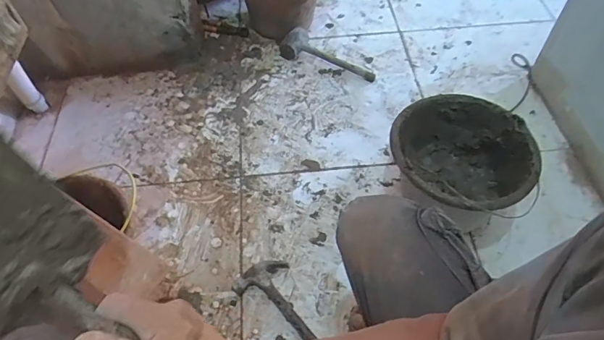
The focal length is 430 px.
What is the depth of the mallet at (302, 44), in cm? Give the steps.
Edge pixels: (290, 31), (372, 82)
Physical size ≈ 27.5 cm
Apparent size = √((372 - 290)² + (82 - 31)²) = 97 px
Distance from the camera = focal length × physical size / apparent size = 430 × 27.5 / 97 = 121.9 cm
